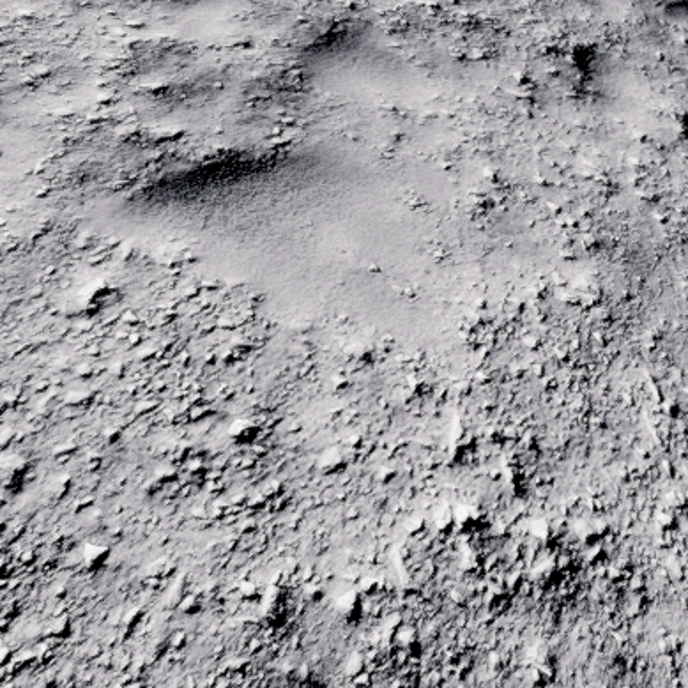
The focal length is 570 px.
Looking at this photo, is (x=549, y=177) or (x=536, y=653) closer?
(x=536, y=653)

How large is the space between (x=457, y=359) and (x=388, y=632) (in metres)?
1.14

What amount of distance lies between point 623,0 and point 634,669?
5925 millimetres

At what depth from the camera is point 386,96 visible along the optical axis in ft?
11.9

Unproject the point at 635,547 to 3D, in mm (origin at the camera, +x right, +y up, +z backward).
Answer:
(1097, -755, -2359)

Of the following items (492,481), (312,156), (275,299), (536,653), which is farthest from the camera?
(312,156)

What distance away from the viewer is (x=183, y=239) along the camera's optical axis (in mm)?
2547

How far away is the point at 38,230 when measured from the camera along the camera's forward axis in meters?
2.37

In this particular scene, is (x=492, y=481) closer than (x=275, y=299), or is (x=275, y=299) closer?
(x=492, y=481)

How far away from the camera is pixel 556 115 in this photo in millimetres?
4022

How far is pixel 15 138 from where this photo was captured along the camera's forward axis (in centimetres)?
262

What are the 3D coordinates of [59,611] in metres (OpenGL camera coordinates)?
(-0.85, -0.78, -1.70)

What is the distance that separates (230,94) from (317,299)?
1.55m

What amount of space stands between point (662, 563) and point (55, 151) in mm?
3195

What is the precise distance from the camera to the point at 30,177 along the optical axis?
8.24ft

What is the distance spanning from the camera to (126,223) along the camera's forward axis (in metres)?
2.51

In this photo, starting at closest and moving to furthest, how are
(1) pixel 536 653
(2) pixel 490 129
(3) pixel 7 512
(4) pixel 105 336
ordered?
1. (3) pixel 7 512
2. (1) pixel 536 653
3. (4) pixel 105 336
4. (2) pixel 490 129

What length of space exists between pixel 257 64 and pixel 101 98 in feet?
3.42

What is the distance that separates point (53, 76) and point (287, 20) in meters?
1.74

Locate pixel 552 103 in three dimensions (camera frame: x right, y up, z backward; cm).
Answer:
(151, 178, -411)

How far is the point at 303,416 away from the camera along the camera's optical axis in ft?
7.37

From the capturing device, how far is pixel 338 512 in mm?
2095
